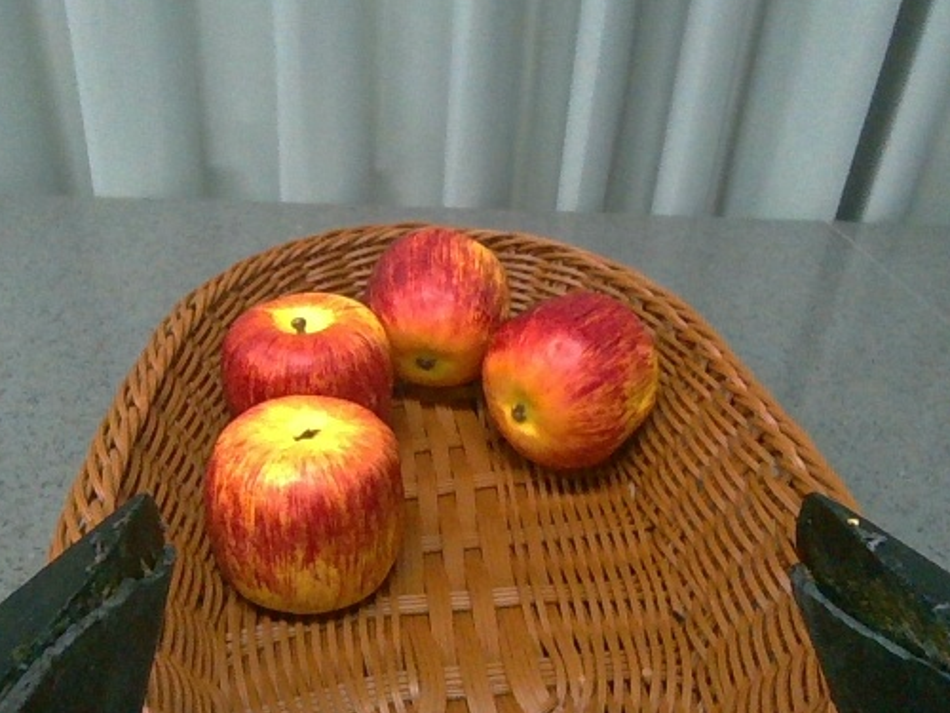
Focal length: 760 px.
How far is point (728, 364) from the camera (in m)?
0.302
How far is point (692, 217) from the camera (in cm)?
64.6
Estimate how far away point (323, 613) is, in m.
0.258
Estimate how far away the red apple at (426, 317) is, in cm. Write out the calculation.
Physical size ≈ 7.5 cm
Endpoints: (398, 377), (467, 235)
Size in the image = √((467 - 398)² + (377 - 235)²) = 158 px
Distance from the camera = focal length × physical size / size in the image = 760 × 7.5 / 158 = 36.1 cm
